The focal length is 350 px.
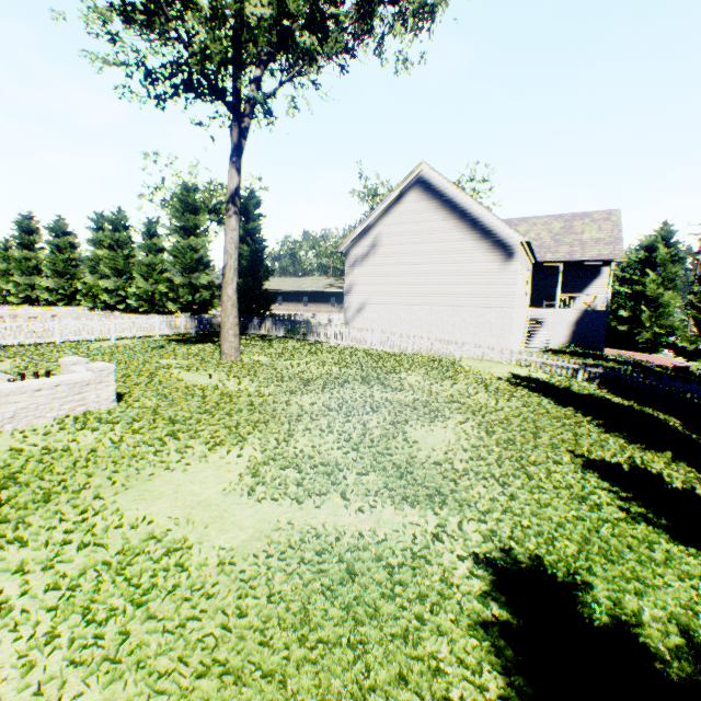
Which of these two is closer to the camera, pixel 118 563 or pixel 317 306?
pixel 118 563

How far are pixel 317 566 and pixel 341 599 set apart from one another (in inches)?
19.0

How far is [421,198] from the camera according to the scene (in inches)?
782

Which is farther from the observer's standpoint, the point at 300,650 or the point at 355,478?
the point at 355,478

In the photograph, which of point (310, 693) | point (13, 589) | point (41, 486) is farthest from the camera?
point (41, 486)

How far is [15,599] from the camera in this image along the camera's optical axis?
3.18m

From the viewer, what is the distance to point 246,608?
3.32 meters

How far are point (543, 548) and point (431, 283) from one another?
1681cm

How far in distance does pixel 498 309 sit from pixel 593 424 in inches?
382

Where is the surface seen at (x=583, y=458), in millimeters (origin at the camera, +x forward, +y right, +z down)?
(7480, 4967, 2303)

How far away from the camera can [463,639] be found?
3344mm

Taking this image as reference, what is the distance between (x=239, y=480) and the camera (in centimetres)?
545

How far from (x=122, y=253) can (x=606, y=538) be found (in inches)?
1763

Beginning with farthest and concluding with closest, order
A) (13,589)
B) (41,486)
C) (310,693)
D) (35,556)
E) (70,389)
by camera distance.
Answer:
1. (70,389)
2. (41,486)
3. (35,556)
4. (13,589)
5. (310,693)

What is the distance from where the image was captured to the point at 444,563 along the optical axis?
416cm

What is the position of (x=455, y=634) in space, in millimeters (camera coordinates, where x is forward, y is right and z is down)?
(3289, 982, 2667)

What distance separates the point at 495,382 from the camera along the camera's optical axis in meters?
13.0

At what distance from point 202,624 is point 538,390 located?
12.6 meters

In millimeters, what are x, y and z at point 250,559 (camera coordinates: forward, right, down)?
(3951, -1130, 2352)

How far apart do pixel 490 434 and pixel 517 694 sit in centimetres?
553

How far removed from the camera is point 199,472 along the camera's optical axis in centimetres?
559

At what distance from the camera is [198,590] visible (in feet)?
11.4
